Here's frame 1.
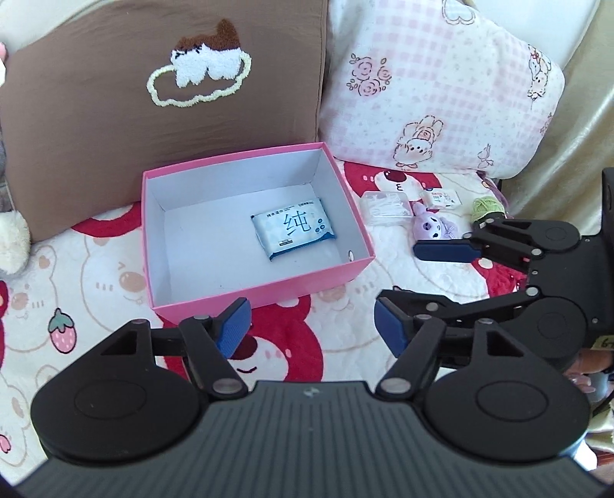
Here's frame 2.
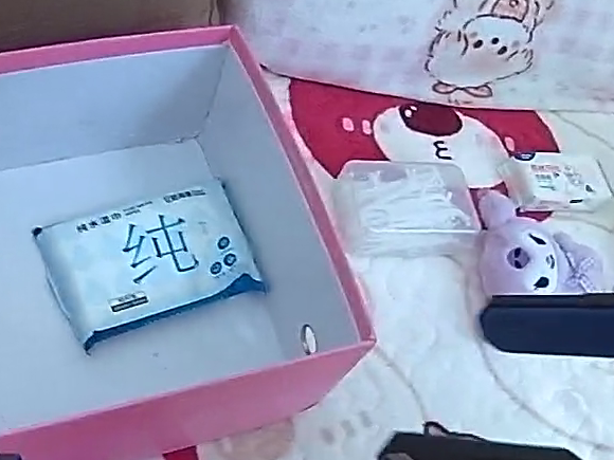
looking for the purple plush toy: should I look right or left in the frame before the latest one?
Right.

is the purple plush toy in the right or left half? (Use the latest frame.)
Right.

